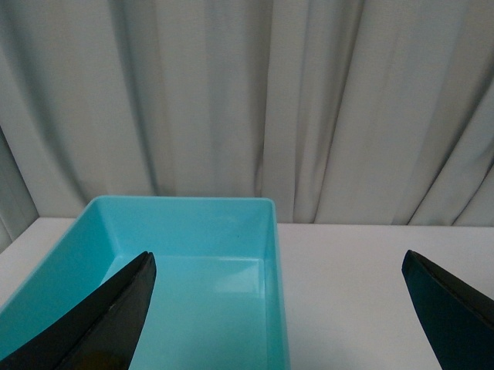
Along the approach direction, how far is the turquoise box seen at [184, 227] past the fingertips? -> I'd say 27.3 cm.
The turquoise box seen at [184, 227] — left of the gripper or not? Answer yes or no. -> yes
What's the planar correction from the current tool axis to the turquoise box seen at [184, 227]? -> Go 9.6 cm left and 19.5 cm down.
